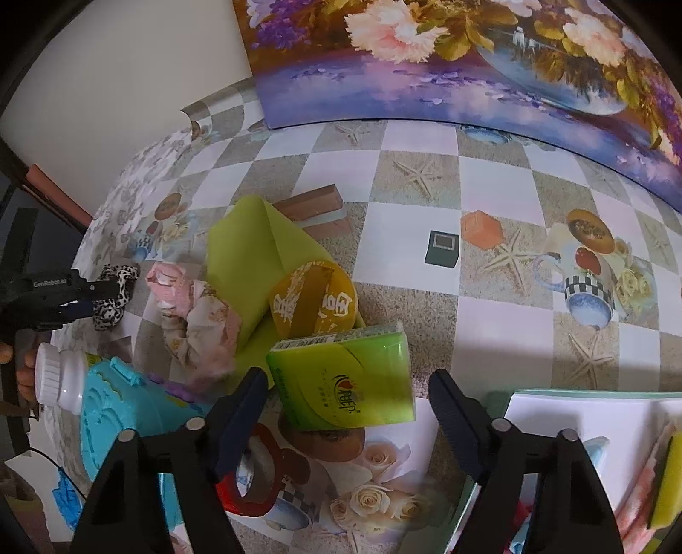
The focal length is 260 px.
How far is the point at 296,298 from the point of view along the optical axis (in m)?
0.140

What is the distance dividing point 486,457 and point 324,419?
7.7 cm

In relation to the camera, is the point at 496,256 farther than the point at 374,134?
No

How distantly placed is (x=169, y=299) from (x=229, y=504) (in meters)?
0.132

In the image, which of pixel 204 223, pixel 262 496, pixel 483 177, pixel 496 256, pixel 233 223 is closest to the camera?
pixel 262 496

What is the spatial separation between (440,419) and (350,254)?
113 mm

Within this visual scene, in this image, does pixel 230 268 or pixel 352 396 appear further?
pixel 230 268

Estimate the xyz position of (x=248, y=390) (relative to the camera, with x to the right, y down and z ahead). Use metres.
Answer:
(-0.038, 0.035, 0.092)

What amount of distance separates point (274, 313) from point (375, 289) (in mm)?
61

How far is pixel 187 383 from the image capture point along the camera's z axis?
0.135 metres

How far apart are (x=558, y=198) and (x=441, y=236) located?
0.116 meters

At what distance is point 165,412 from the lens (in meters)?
0.084

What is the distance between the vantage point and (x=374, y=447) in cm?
12.6

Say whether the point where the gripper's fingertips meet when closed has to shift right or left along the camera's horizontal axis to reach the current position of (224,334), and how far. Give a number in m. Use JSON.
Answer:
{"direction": "left", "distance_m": 0.072}

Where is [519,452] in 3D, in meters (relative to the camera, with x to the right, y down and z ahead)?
(0.052, 0.046, 0.056)

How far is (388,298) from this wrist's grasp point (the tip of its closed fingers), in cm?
5.0

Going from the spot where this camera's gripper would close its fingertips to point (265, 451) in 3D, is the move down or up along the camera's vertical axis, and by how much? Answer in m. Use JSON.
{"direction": "down", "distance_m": 0.048}

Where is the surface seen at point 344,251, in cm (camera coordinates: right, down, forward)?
(-0.1, -3.2, 17.0)

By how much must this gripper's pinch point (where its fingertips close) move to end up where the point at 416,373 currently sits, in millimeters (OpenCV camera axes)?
(38, 4, 6)

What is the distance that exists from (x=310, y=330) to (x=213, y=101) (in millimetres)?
368

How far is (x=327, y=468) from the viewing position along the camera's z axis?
127 millimetres

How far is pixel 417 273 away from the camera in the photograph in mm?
154

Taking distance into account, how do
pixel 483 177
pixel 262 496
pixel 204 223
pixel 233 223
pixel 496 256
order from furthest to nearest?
pixel 204 223 → pixel 233 223 → pixel 483 177 → pixel 496 256 → pixel 262 496

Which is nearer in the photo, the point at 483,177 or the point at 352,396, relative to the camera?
the point at 352,396

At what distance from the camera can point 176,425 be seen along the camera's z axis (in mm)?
85

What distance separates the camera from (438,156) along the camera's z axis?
0.596 ft

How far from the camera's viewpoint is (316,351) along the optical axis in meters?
0.112
